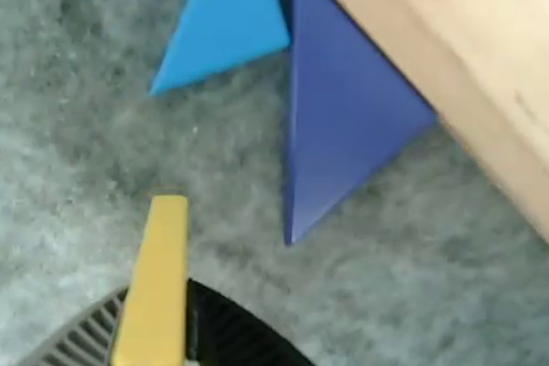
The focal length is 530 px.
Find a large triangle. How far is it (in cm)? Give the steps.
Location: (354, 111)
Edge pixels: (291, 103), (430, 108)
Size in pixels = √((430 - 291)² + (108 - 103)²) = 139 px
True size ≈ 3.3 cm
Distance = focal length · true size / size in pixels = 530 · 3.3 / 139 = 12.6 cm
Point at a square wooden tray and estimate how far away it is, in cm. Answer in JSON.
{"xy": [490, 35], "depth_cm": 11.9}
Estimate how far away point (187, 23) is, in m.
0.116
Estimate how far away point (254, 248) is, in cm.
14.4
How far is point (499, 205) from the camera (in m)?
0.139
